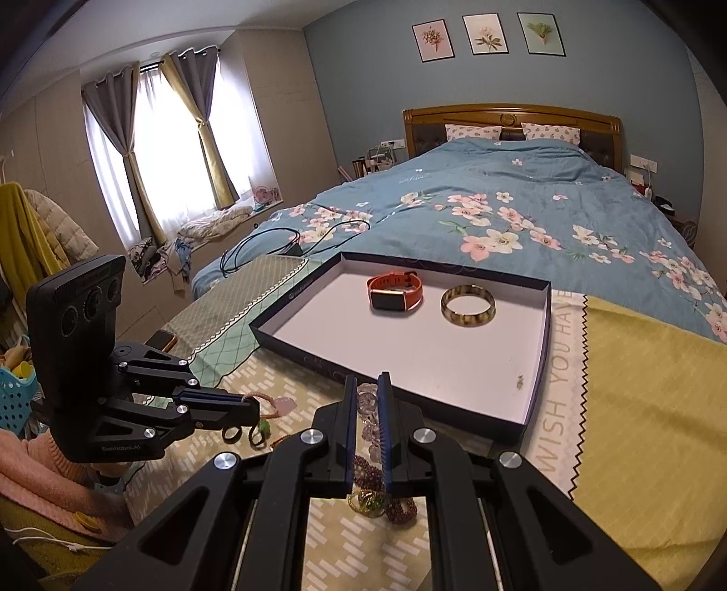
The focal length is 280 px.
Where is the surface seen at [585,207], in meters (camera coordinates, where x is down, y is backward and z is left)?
(-0.386, -0.718, -0.798)

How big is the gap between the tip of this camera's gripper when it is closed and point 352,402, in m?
0.027

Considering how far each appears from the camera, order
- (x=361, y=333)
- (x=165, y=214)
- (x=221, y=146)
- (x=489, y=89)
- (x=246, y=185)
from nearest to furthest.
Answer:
1. (x=361, y=333)
2. (x=489, y=89)
3. (x=165, y=214)
4. (x=221, y=146)
5. (x=246, y=185)

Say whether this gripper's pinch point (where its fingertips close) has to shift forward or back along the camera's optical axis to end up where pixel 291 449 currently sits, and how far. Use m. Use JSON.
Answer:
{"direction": "back", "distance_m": 0.056}

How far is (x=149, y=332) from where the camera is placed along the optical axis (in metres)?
1.650

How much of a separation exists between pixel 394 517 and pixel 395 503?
0.010 m

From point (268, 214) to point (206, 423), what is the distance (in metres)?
2.529

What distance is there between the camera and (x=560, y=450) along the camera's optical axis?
152 millimetres

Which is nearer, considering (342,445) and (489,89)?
(342,445)

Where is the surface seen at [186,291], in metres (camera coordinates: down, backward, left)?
(-0.181, -1.854, 1.393)

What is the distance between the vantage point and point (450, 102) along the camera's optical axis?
171.6cm

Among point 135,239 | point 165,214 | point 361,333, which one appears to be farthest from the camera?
point 165,214

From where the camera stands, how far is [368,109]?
2154mm

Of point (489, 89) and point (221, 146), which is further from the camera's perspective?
point (221, 146)

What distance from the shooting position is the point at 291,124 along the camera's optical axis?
7.126 feet

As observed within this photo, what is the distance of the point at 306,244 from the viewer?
844 millimetres

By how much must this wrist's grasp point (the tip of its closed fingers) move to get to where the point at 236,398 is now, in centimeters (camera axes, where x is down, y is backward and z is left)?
(1.7, -3.1, 8.3)

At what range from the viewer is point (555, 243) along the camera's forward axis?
53.9cm

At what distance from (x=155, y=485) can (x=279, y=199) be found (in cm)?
262.1

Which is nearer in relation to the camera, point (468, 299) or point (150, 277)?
point (468, 299)

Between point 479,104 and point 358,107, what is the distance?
3.926 feet

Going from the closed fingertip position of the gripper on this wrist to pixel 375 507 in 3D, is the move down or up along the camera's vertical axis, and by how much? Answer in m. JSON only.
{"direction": "down", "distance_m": 0.093}

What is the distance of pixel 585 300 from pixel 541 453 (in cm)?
19.6

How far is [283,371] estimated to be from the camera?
0.932ft

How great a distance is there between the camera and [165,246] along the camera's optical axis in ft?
5.873

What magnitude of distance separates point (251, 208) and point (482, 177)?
2.011 metres

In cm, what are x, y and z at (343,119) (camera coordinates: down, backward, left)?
(-200.9, -235.7, 22.0)
